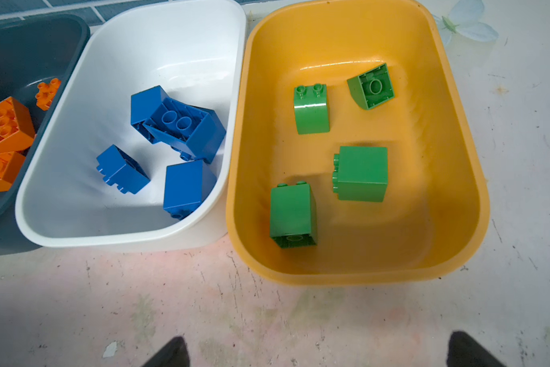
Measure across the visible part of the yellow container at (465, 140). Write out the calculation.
True size: about 16.6 cm
Edge pixels: (232, 148), (470, 132)
Apparent size = sqrt((470 - 232)^2 + (148 - 132)^2) = 239 px
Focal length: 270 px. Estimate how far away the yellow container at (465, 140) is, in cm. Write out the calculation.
Depth = focal length * true size / apparent size = 270 * 16.6 / 239 = 18.8 cm
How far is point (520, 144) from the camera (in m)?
0.251
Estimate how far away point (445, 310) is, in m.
0.201
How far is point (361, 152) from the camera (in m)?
0.221
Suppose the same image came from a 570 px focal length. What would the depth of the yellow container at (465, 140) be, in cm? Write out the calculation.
Depth = focal length * true size / apparent size = 570 * 16.6 / 239 = 39.6 cm
